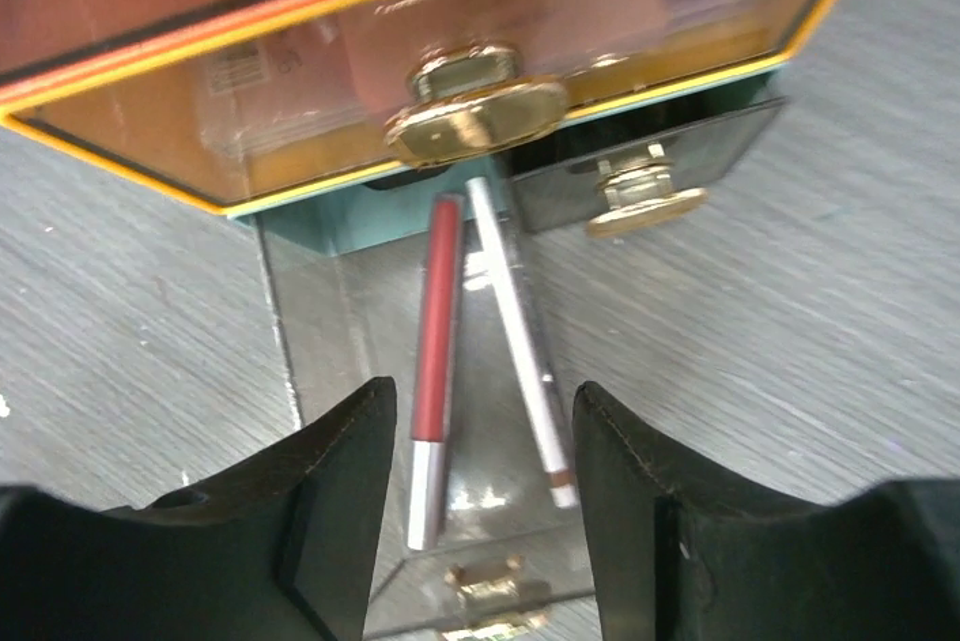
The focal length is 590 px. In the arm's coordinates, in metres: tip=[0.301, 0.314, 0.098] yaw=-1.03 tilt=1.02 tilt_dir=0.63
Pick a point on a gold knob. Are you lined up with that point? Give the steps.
Gold knob: pixel (488, 109)
Spot straight below the gripper: (513, 396)
Offset right in the picture ~ 0.008 m, ignoring height (the point only appears left of the landing spot because of the viewpoint)
Offset up in the picture ~ 0.055 m
Picture right, in the arm's axes = (cos(yaw), sin(yaw)) = (cos(-1.03), sin(-1.03)) = (0.515, -0.857)
Picture up, in the arm's axes = (-sin(yaw), cos(yaw)) = (0.857, 0.515)
Move = offset right * picture right + offset up * picture up = 0.008 * (0.515, -0.857) + 0.055 * (0.857, 0.515) = (0.051, 0.021) m
New position = tip + move = (0.301, 0.314) + (0.051, 0.021) = (0.352, 0.335) m
Length of the move = sqrt(0.051**2 + 0.021**2) = 0.055 m
Lined up (within 0.02 m)? 0.055 >= 0.02, so no
